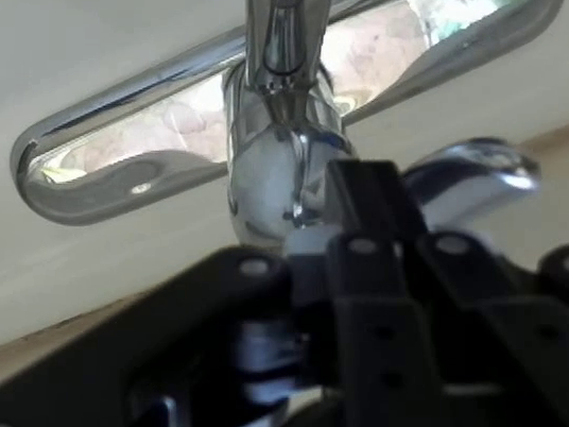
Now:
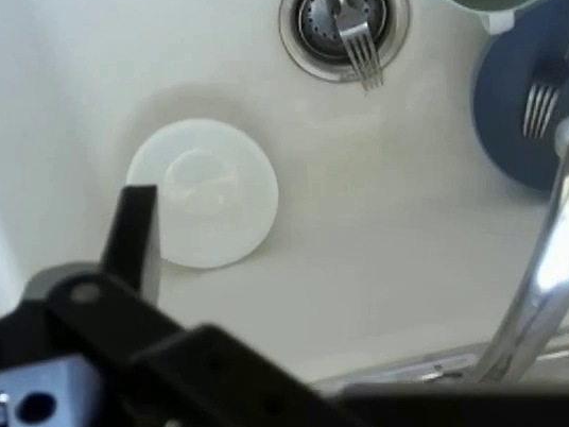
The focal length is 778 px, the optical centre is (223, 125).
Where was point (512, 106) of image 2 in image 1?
out of view
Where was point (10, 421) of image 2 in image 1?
on the gripper
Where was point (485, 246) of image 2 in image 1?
out of view
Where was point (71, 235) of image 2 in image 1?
out of view
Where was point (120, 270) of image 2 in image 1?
on the gripper
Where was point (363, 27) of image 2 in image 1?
out of view
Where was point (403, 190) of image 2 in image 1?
out of view
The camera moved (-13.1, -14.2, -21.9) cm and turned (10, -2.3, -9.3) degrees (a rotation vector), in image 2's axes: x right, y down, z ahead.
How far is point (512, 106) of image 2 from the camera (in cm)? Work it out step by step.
Match in image 1: out of view, so can't triangulate
Depth ≈ 64.4 cm
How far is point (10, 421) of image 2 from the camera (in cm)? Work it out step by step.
Match in image 1: it moves with the camera, so can't triangulate
Depth ≈ 11.2 cm
